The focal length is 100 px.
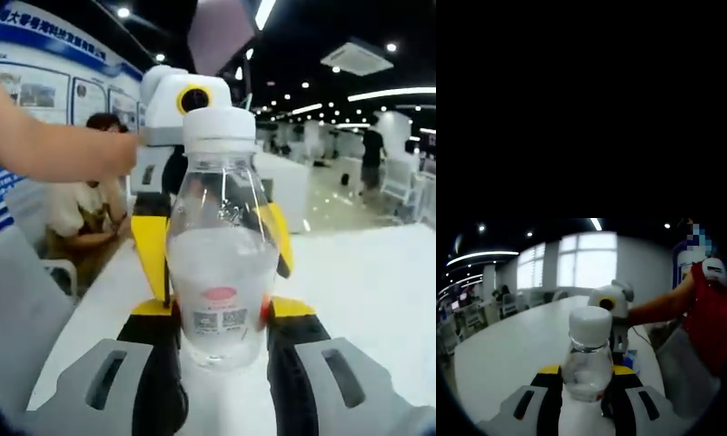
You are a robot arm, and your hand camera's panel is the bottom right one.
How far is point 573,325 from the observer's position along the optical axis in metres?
0.067

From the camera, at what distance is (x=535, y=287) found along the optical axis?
3091 mm

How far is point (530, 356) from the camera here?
347mm

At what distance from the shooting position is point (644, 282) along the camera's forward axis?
76.41 inches

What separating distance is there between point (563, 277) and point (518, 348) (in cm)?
278.8

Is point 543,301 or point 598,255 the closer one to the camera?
point 598,255

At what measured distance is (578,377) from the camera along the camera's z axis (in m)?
0.076

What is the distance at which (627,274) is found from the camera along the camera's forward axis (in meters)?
2.031

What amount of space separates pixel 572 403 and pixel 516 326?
641 mm

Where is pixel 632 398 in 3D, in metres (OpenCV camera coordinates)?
(0.032, 0.050, 0.046)

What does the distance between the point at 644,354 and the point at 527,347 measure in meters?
0.574

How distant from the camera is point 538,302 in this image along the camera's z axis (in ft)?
7.940

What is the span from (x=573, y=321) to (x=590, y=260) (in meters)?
2.781

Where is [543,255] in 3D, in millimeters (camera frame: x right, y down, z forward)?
(-1498, -2431, 2521)

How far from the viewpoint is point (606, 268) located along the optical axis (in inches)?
86.09

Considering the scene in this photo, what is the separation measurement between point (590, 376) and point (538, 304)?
9.061 ft

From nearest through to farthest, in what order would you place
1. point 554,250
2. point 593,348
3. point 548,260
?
point 593,348
point 554,250
point 548,260

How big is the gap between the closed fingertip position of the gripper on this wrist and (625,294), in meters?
0.128

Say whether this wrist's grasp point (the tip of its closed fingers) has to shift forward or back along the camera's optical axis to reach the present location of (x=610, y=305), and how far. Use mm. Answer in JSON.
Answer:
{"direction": "forward", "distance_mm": 27}

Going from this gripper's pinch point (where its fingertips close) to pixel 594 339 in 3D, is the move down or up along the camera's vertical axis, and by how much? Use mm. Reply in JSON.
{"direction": "up", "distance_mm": 40}

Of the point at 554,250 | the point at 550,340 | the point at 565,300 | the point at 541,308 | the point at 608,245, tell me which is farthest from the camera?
the point at 554,250

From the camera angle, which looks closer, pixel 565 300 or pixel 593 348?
pixel 593 348

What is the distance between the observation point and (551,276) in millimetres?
2729

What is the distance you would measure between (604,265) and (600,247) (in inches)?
22.20

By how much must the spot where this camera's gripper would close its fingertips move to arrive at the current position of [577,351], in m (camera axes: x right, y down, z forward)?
(-0.004, -0.029, -0.051)

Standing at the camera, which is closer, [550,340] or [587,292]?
[550,340]

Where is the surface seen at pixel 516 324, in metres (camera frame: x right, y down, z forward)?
(-0.537, -0.006, 0.616)
